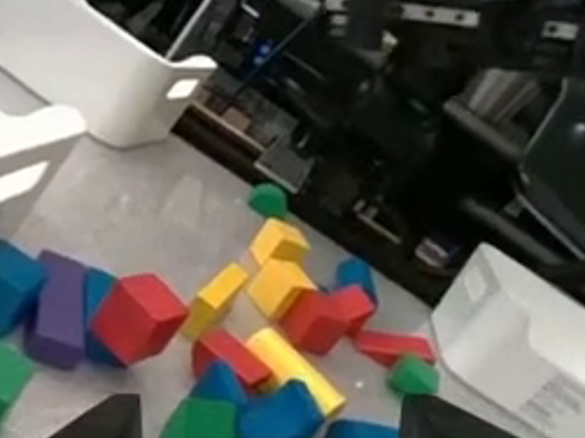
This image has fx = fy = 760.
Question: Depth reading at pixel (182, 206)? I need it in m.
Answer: 0.589

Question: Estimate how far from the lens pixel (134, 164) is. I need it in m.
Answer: 0.600

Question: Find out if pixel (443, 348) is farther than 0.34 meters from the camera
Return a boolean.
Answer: true

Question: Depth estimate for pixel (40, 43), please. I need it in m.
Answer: 0.604

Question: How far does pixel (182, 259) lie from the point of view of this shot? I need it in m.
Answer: 0.510

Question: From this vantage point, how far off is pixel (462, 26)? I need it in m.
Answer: 0.556

